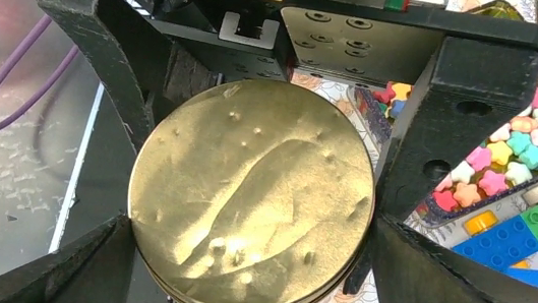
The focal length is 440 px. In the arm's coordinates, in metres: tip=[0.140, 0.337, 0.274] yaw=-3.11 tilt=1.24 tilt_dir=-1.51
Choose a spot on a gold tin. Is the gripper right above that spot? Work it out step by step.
Gold tin: pixel (253, 184)
Spot straight below the gripper: (251, 223)
Offset right in the image: about 0.002 m
Offset up in the image: about 0.011 m
Image right, in the arm's axes = (cos(yaw), sin(yaw)) = (cos(-3.11), sin(-3.11)) = (-1.000, -0.032)
Image up, in the arm's axes = (-sin(yaw), cos(yaw)) = (0.032, -1.000)
Move = offset right * image right + offset up * image up = 0.002 * (-1.000, -0.032) + 0.011 * (0.032, -1.000) = (-0.002, -0.011) m
New position = tip + move = (0.140, 0.337) + (-0.002, -0.011) = (0.138, 0.326) m
Length of the move = sqrt((-0.002)^2 + (-0.011)^2) = 0.011 m
Lined up (within 0.02 m)? 0.011 < 0.02, so yes
